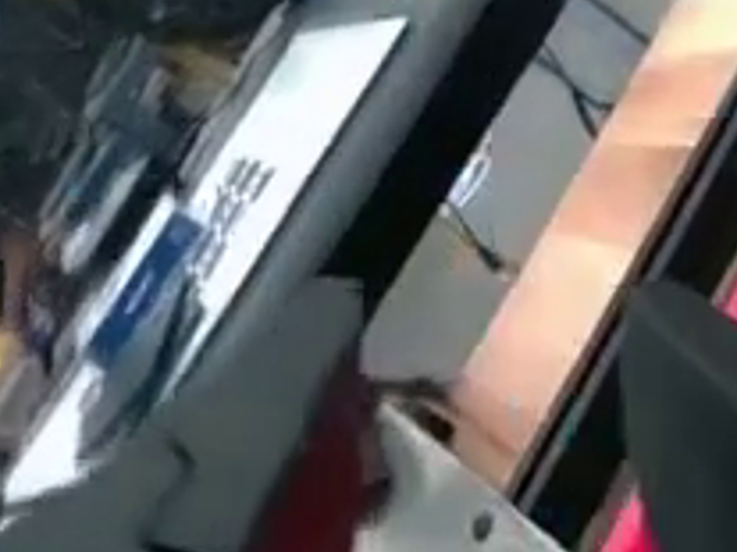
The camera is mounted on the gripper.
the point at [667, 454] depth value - 3.7 inches.
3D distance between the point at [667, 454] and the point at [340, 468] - 1.0 inches.
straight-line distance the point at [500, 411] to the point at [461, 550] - 2.6 inches.
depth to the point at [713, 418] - 3.3 inches.
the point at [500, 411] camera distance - 16.7 inches.
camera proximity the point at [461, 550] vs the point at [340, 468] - The point at [340, 468].
